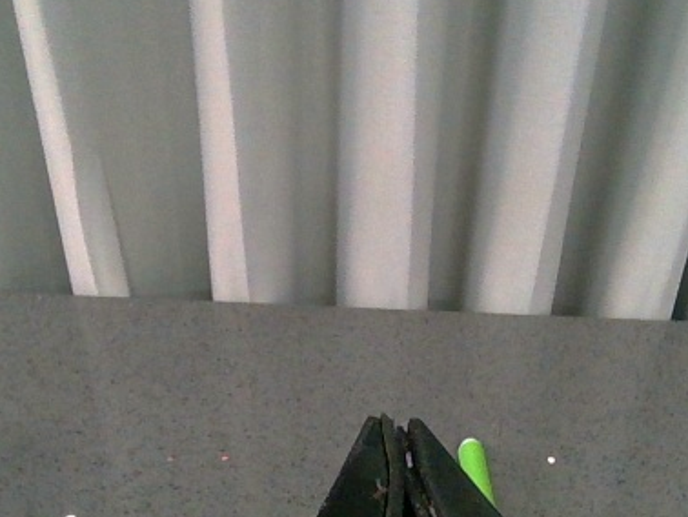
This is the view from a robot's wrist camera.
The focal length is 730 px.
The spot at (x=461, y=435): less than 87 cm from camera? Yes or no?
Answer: yes
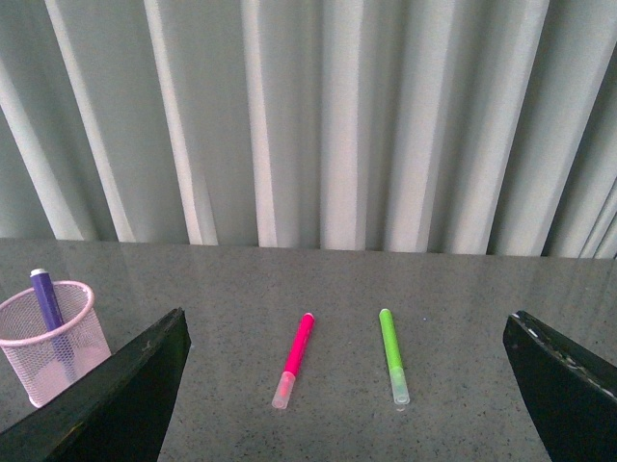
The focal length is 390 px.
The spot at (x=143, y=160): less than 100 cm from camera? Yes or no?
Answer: yes
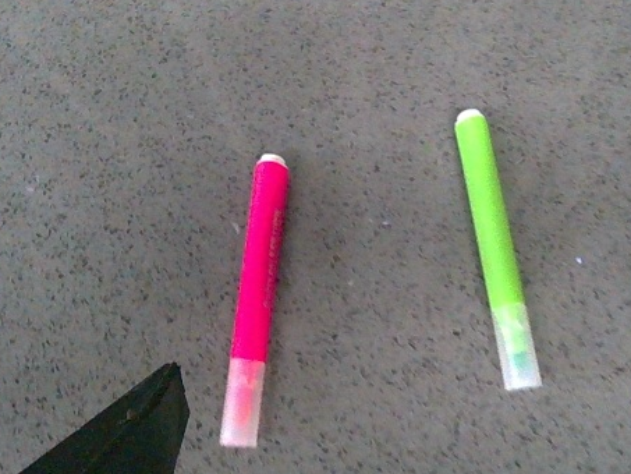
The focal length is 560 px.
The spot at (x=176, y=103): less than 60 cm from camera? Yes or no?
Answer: yes
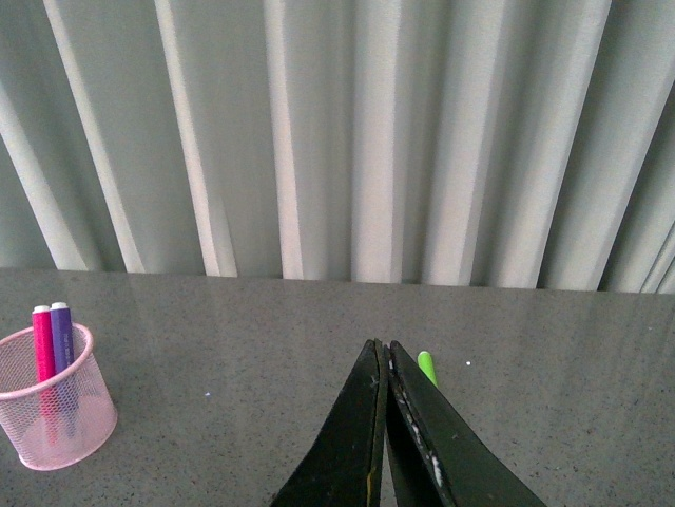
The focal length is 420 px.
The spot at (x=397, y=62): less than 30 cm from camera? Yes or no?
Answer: no
